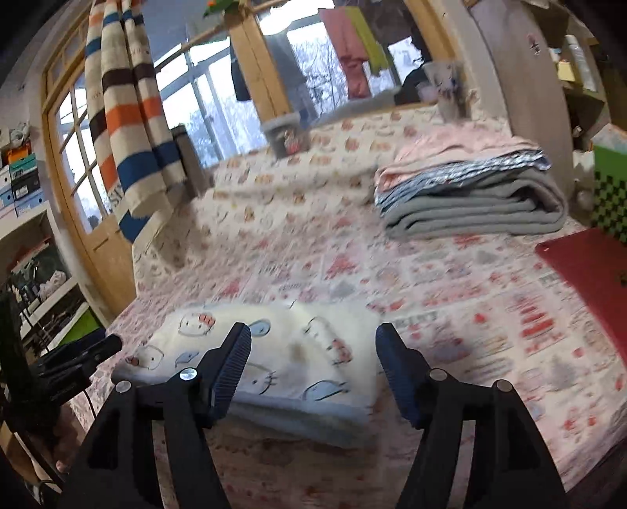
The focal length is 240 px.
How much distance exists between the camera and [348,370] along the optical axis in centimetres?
14.9

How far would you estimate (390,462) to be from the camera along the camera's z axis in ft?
0.337

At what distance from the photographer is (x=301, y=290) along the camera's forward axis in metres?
0.295

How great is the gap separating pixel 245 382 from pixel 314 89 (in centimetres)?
139.9

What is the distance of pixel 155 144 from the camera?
441 mm

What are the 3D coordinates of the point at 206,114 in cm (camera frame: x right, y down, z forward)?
(-92.3, -128.8, 162.1)

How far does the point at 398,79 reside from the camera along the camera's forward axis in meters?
1.073

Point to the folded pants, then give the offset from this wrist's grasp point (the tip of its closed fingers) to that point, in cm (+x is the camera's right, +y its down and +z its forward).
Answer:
[274,352], offset (-3.1, 3.1, 4.3)

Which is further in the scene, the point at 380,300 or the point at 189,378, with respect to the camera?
the point at 380,300

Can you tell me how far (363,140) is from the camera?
45.6 cm

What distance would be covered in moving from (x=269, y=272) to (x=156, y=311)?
0.850ft

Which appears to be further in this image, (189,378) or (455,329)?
(455,329)

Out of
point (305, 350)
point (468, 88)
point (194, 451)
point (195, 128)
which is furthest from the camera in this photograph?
point (195, 128)

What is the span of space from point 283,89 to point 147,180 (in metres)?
0.438

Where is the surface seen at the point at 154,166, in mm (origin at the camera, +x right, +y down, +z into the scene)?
(-363, -224, 428)

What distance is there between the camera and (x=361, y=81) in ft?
2.673

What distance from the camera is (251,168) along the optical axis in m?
0.612

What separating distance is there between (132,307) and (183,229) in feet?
0.852
